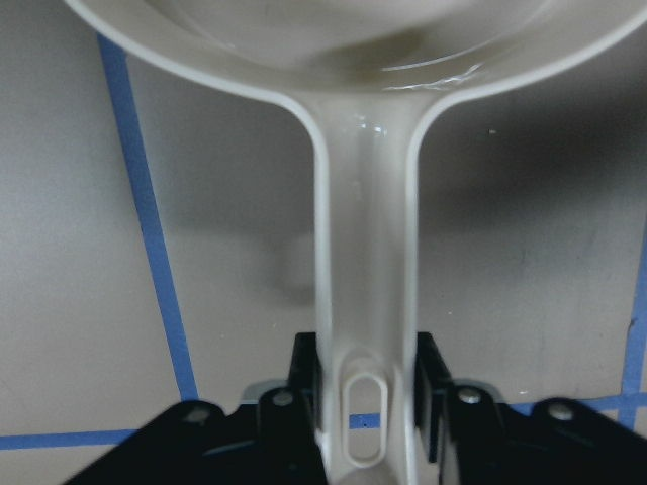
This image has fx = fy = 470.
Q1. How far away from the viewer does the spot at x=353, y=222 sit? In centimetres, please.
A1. It's 16.0 cm away.

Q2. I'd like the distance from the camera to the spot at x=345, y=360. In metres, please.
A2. Around 0.159 m.

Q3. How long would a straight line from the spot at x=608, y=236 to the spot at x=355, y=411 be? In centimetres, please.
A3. roughly 15.6 cm

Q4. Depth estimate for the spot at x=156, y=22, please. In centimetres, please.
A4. Maybe 17.6 cm.

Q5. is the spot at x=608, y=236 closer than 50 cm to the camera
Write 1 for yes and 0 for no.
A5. 1

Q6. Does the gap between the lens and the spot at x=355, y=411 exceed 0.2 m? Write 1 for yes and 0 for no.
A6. 1

